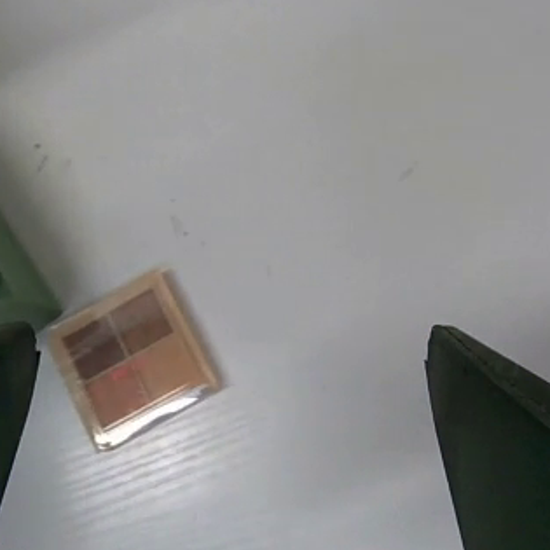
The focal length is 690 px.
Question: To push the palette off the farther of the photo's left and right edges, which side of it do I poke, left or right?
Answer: left

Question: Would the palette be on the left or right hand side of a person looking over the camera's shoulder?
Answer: left

